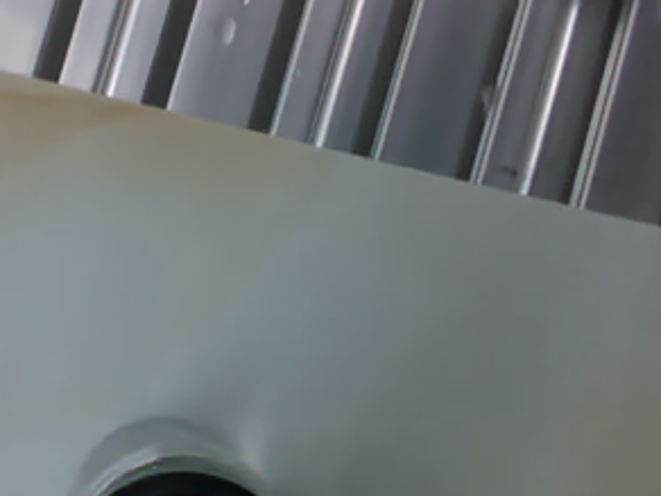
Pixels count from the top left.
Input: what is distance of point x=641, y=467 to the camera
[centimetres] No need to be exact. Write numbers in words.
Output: forty centimetres
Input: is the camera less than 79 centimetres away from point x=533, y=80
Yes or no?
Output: yes
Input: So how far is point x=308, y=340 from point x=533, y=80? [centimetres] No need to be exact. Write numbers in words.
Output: thirteen centimetres
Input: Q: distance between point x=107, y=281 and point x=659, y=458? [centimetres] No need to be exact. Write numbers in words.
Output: twenty-two centimetres
